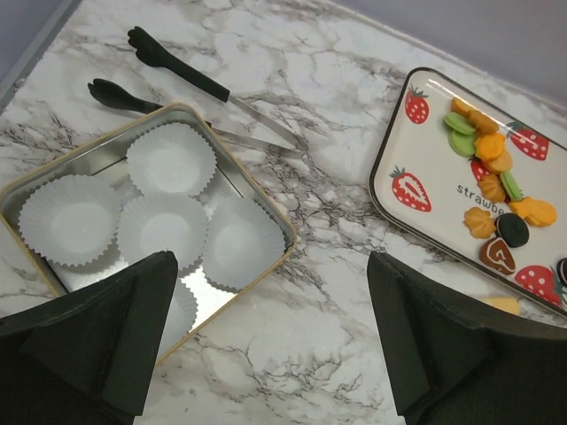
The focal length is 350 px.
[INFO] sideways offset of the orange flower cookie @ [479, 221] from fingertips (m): right by 0.251
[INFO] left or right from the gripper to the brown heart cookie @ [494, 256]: right
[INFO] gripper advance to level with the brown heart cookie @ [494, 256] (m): 0.152
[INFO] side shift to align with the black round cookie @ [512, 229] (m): right by 0.299
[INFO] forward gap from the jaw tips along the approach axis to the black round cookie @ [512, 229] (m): 0.191
